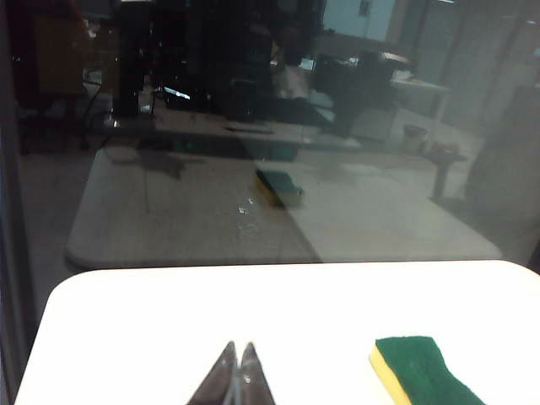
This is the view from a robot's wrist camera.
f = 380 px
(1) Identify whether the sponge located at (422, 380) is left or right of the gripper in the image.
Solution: right
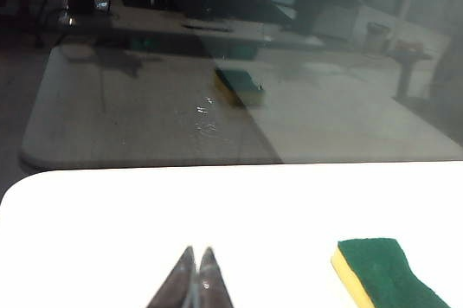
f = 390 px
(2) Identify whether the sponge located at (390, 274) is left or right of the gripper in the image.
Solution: right
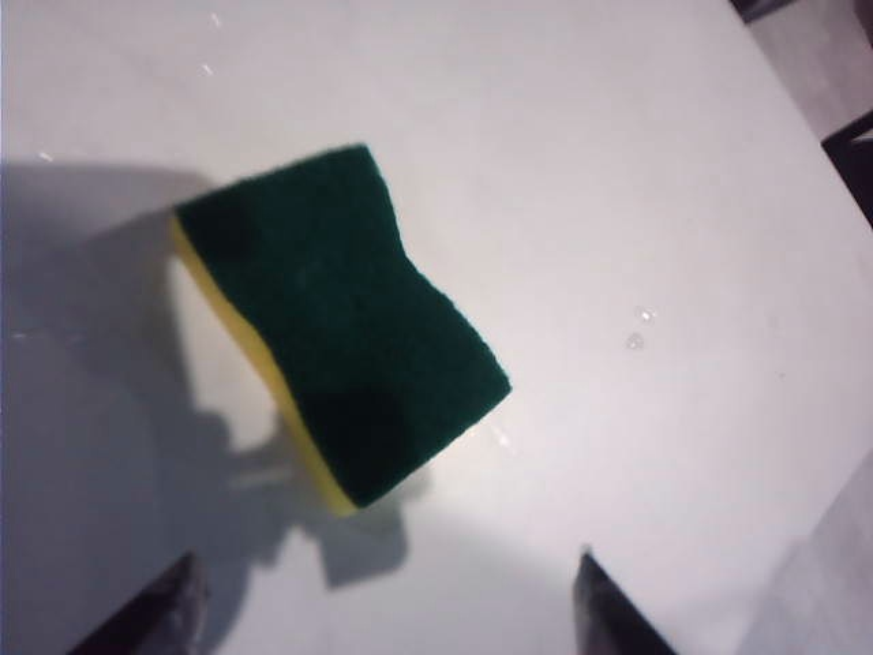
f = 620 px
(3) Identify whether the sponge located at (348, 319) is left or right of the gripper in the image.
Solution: left
